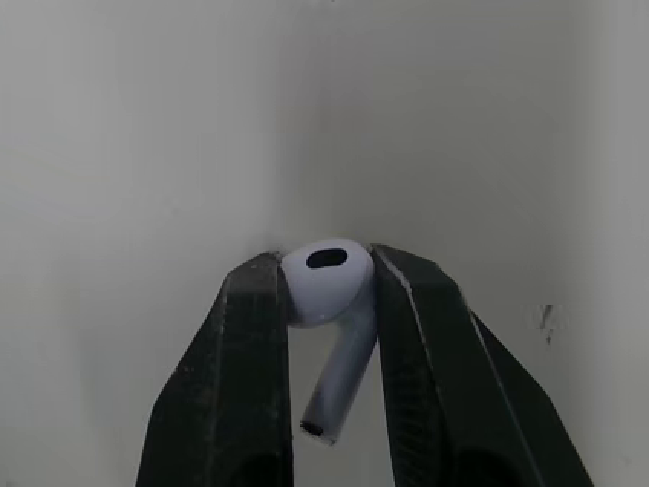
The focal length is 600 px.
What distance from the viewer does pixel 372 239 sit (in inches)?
4.20

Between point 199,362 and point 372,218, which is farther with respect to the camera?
point 372,218

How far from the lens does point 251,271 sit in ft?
0.277

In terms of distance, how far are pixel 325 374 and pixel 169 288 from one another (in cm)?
3.1

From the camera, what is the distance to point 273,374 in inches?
2.66

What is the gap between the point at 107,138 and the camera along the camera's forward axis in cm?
9.5

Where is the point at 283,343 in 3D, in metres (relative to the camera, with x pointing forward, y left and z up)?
(0.071, 0.005, -0.012)

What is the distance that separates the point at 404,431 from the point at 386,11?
6.3 cm

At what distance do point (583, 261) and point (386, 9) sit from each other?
0.057 m

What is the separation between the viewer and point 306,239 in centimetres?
10.5

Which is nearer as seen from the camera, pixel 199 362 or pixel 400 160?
pixel 199 362

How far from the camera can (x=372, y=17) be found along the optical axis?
3.74 inches

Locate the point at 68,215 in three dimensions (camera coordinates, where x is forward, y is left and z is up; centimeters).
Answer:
(9.9, 4.4, 0.5)

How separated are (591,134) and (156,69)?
0.074 meters

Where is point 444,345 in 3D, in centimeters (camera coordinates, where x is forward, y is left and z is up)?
(7.1, -1.4, -1.2)

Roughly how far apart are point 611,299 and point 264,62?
0.076 meters

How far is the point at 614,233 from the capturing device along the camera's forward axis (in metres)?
0.111

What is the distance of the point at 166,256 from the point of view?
102mm

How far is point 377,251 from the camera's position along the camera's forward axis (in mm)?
94
